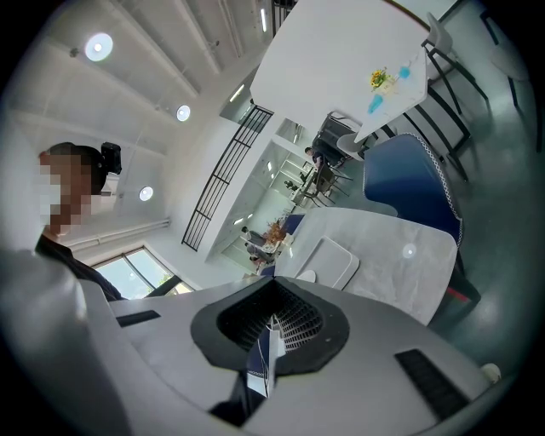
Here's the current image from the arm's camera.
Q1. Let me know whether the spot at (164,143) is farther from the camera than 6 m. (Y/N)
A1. N

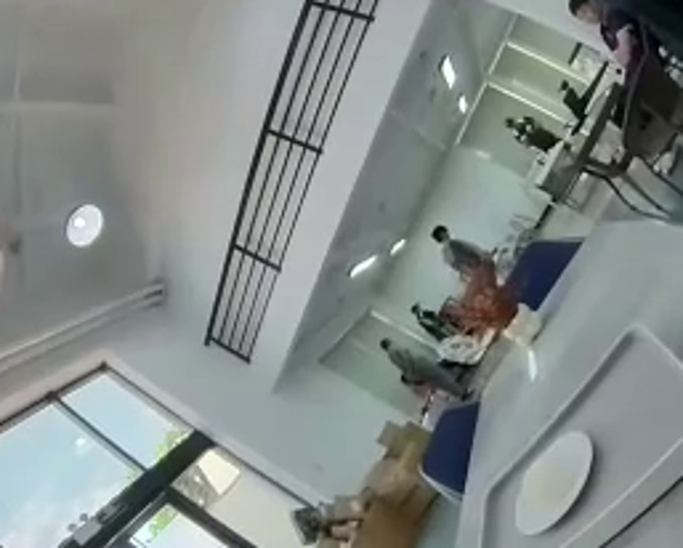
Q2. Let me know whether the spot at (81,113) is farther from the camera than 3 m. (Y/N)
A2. Y

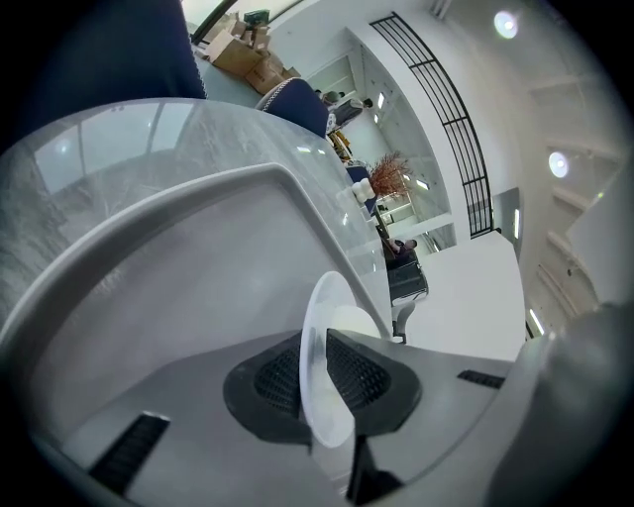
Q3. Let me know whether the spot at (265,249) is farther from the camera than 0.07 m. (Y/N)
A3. Y

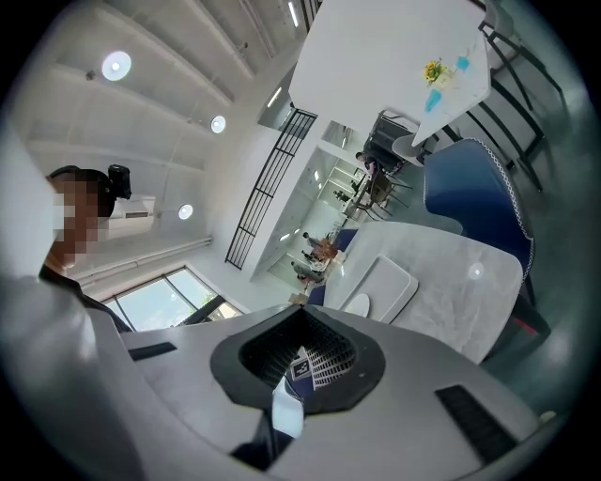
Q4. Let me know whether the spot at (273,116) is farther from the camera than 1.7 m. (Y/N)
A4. Y

